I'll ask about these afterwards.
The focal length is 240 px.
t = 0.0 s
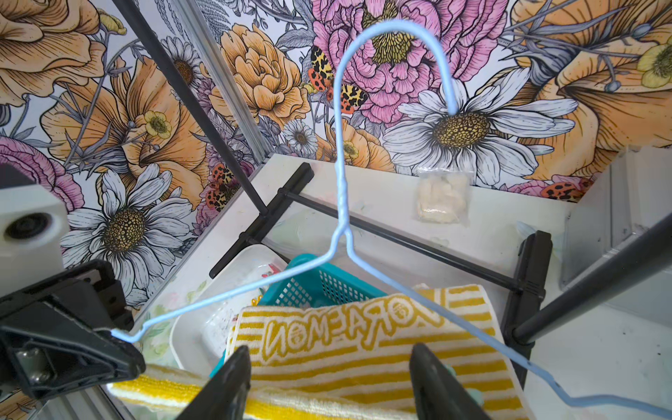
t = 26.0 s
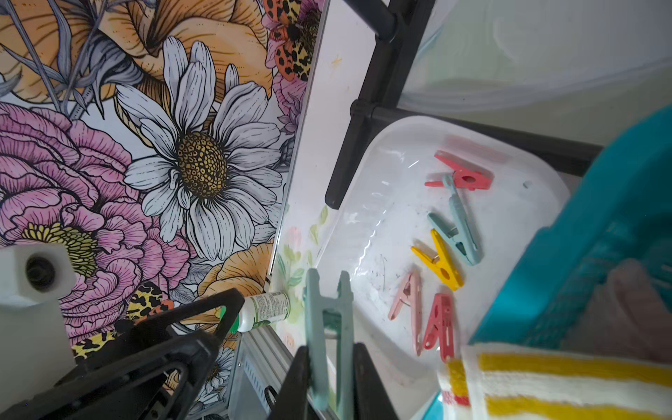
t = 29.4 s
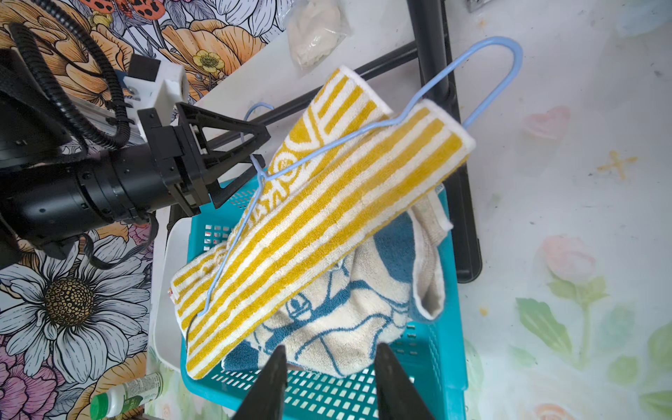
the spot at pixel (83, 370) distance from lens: 52.3 cm
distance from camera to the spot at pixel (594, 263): 21.4 cm
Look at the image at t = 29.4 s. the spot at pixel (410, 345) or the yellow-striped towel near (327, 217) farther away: the spot at pixel (410, 345)
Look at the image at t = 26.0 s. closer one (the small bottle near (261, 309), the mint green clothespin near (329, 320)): the mint green clothespin
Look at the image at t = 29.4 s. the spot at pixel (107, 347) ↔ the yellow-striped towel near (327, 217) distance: 71.4 cm
